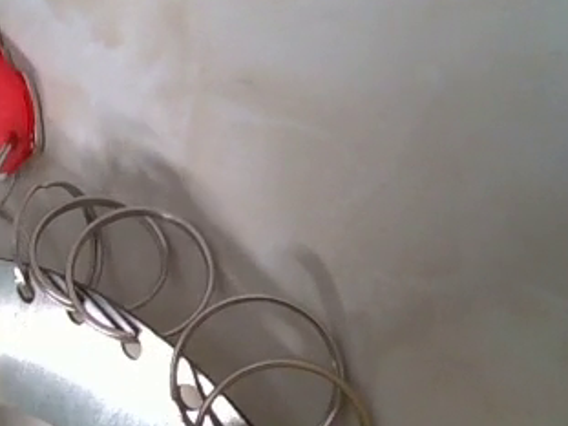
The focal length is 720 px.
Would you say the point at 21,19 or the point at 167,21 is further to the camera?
the point at 21,19

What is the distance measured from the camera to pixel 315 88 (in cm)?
9.6

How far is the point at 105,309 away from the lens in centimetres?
11.3

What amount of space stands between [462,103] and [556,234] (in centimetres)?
1.7

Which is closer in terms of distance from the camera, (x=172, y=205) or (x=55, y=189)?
(x=172, y=205)

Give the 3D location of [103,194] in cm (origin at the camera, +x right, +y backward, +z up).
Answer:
(-3.4, -13.1, 0.3)

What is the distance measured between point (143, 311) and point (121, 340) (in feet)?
0.048

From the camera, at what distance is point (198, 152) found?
0.112 meters

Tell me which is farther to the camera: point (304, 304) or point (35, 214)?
point (35, 214)

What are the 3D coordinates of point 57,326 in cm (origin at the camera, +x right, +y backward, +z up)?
(-3.9, -12.0, -2.0)

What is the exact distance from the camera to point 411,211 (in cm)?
8.8

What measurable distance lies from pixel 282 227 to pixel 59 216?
0.059 meters

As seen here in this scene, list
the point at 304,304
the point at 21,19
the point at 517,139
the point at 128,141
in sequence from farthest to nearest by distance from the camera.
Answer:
the point at 21,19 > the point at 128,141 > the point at 304,304 > the point at 517,139

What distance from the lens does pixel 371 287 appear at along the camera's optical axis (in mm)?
93

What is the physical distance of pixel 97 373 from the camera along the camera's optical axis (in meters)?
0.116

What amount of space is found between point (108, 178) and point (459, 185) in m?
0.068

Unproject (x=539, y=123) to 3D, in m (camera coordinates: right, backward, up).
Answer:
(0.025, -0.078, 0.009)

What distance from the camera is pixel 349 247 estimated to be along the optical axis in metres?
0.095

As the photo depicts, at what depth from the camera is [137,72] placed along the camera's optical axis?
0.395 feet

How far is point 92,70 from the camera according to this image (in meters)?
0.130

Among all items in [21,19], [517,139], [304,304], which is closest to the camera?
[517,139]
